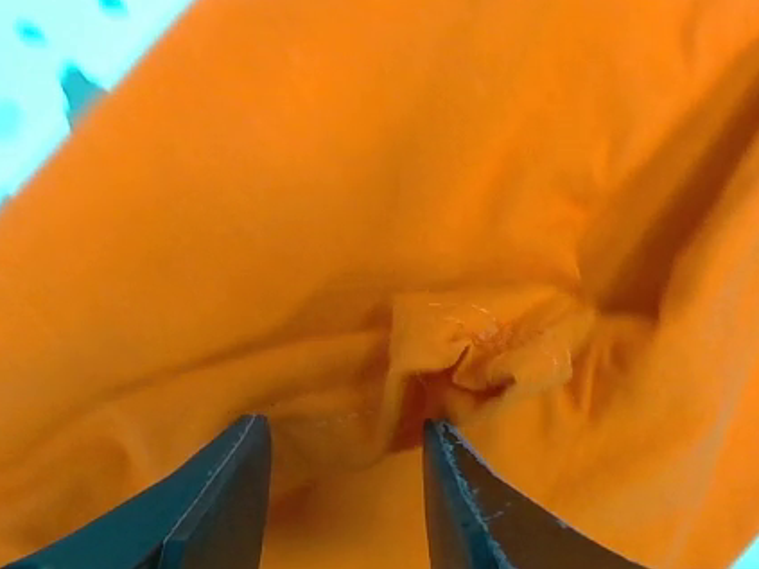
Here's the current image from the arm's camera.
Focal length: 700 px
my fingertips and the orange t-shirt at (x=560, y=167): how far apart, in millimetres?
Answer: around 88 mm
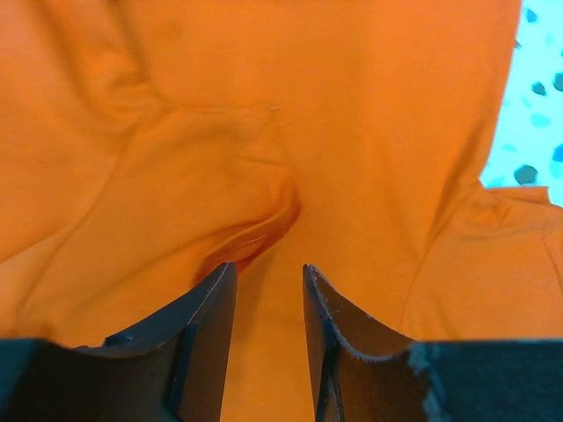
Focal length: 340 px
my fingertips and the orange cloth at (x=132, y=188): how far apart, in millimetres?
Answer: around 105 mm
